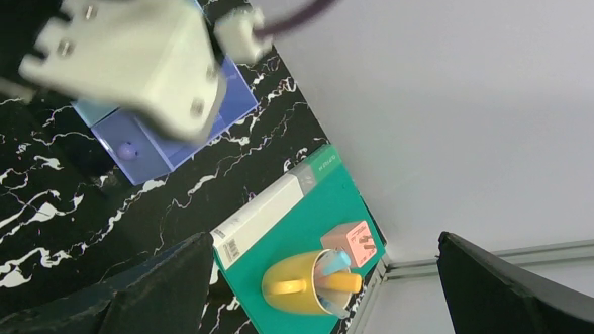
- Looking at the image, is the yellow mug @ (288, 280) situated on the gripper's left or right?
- left
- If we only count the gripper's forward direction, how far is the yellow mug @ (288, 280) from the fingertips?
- 0.146 m
